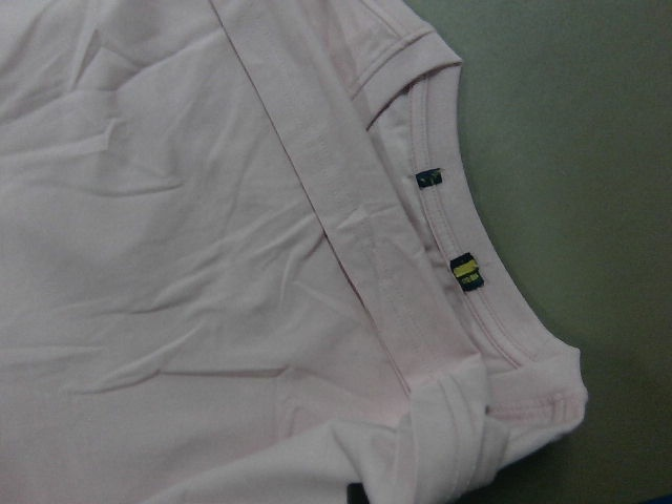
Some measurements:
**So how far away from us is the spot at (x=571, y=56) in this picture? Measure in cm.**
23.7 cm.

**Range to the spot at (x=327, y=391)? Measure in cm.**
25.2 cm.

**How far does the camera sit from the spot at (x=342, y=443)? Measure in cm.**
22.7 cm.

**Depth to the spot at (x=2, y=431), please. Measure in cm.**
28.1 cm.

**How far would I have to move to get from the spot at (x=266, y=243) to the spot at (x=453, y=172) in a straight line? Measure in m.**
0.104 m.

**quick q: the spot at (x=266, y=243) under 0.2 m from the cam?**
No.

